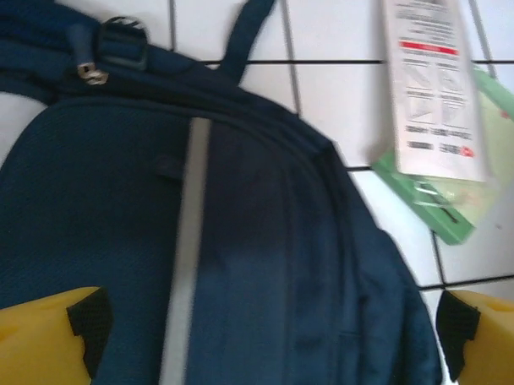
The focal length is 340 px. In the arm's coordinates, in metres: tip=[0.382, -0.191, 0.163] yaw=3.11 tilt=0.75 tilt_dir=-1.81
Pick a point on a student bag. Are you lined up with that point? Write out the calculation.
Student bag: at (211, 258)
Spot straight below the gripper: (245, 294)
Gap right in the image ~ -0.018 m
Gap up in the image ~ 0.016 m
Image right, in the arm's axes = (cos(yaw), sin(yaw)) = (cos(3.11), sin(3.11)) = (-1.000, 0.032)
Image up, in the arm's axes = (-sin(yaw), cos(yaw)) = (-0.032, -1.000)
Move = gap right * image right + gap up * image up = -0.018 * (-1.000, 0.032) + 0.016 * (-0.032, -1.000) = (0.017, -0.017) m
Goal = tip + move = (0.382, -0.191) + (0.017, -0.017) = (0.399, -0.208) m
Distance to move = sqrt(0.017**2 + (-0.017)**2) = 0.024 m
Lined up (within 0.02 m)? 0.024 >= 0.02, so no
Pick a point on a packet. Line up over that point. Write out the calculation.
Packet: at (431, 73)
Spot straight below the gripper: (245, 294)
Gap right in the image ~ 0.163 m
Gap up in the image ~ 0.176 m
Image right, in the arm's axes = (cos(yaw), sin(yaw)) = (cos(3.11), sin(3.11)) = (-1.000, 0.032)
Image up, in the arm's axes = (-sin(yaw), cos(yaw)) = (-0.032, -1.000)
Move = gap right * image right + gap up * image up = 0.163 * (-1.000, 0.032) + 0.176 * (-0.032, -1.000) = (-0.169, -0.171) m
Goal = tip + move = (0.382, -0.191) + (-0.169, -0.171) = (0.213, -0.362) m
Distance to move = sqrt((-0.169)**2 + (-0.171)**2) = 0.240 m
Lined up before the move (within 0.02 m)? 0.240 >= 0.02, so no
